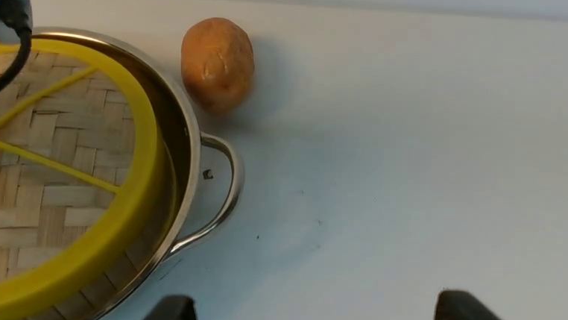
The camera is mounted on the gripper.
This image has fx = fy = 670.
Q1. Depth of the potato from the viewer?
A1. 0.542 metres

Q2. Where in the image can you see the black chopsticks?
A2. not found

